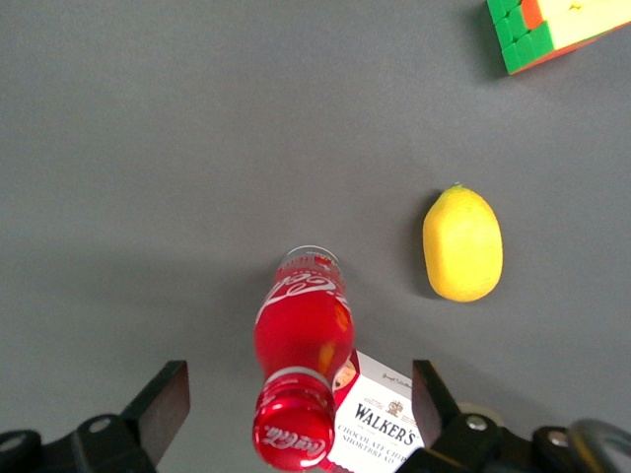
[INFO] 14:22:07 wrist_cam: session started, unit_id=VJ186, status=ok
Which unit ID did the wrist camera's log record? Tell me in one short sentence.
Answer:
The log recorded unit ID VJ186.
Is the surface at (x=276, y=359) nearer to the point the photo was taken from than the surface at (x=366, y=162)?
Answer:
yes
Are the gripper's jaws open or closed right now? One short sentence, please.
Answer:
The gripper is open.
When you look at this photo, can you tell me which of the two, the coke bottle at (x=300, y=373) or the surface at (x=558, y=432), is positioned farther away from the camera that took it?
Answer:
coke bottle at (x=300, y=373)
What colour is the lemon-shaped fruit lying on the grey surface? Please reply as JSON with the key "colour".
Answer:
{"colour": "yellow"}
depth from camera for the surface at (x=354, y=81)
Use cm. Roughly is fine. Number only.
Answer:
28
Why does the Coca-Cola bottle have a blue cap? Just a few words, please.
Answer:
Its cap is red, not blue.
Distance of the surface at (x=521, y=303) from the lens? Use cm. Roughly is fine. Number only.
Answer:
31
